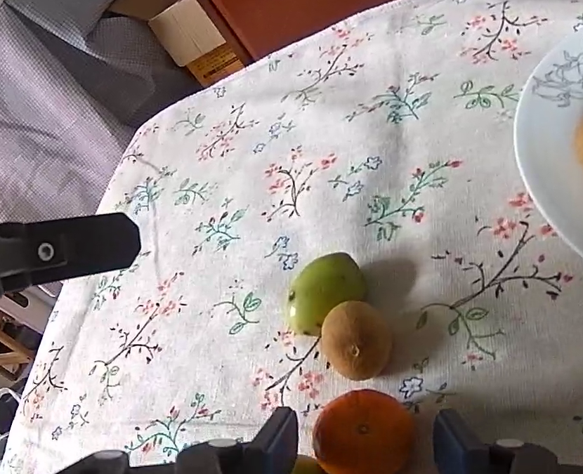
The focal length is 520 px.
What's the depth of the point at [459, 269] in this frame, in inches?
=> 7.9
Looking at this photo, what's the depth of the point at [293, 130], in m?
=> 0.336
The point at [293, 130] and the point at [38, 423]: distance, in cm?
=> 25.0
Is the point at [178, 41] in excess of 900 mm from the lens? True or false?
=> false
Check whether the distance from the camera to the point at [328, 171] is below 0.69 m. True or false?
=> true
